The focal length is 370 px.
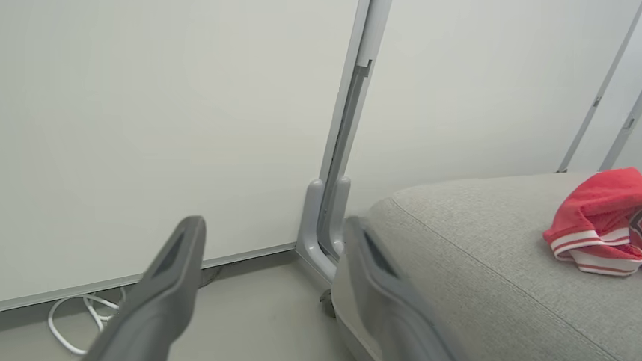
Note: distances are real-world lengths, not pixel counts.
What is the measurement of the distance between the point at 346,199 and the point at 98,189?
53.0 centimetres

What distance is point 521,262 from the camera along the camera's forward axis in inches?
16.59

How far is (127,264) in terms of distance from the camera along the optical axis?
2.049ft

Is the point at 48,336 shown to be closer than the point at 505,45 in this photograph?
Yes

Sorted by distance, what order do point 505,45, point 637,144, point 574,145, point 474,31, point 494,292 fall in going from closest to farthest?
1. point 494,292
2. point 474,31
3. point 505,45
4. point 637,144
5. point 574,145

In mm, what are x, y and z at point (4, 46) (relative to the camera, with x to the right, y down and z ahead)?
(-385, -165, 406)

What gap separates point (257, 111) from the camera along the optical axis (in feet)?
2.128

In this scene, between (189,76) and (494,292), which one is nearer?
(494,292)

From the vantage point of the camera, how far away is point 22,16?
1.334ft

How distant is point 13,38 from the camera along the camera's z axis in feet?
1.344

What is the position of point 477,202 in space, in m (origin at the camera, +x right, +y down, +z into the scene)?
(0.223, 0.032, 0.545)

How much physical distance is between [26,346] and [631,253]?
2.801 feet

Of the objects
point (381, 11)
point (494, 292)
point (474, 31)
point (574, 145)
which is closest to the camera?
point (494, 292)

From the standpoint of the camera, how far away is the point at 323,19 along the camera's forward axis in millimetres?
649

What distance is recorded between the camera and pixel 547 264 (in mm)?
417

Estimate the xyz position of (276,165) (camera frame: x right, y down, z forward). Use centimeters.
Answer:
(-8.9, -3.0, 72.6)

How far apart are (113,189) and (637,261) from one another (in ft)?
2.233

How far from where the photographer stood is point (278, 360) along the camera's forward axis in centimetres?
63.4

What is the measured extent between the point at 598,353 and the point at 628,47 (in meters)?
1.341

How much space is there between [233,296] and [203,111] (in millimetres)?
399

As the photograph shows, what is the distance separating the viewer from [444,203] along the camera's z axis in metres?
0.537

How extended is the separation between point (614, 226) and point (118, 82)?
0.642m

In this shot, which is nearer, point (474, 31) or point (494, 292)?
point (494, 292)
